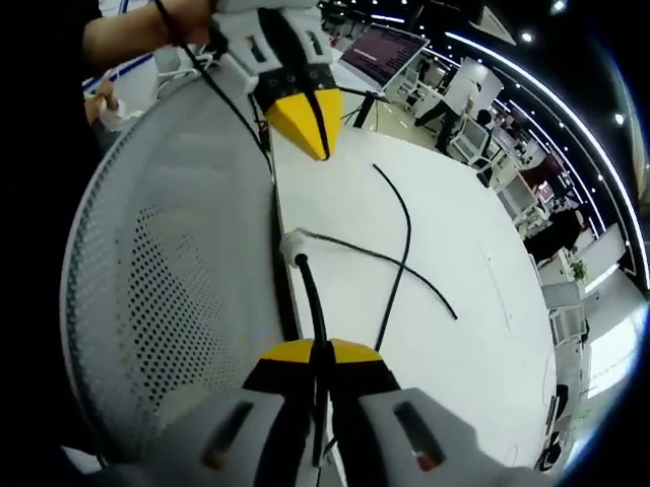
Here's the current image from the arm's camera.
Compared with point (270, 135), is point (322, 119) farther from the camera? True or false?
false
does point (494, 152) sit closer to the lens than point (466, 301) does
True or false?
false
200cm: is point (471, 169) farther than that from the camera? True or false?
false
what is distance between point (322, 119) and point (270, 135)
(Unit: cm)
40.9cm
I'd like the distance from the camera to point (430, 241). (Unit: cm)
44.4cm
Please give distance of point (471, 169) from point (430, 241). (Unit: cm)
84.1cm
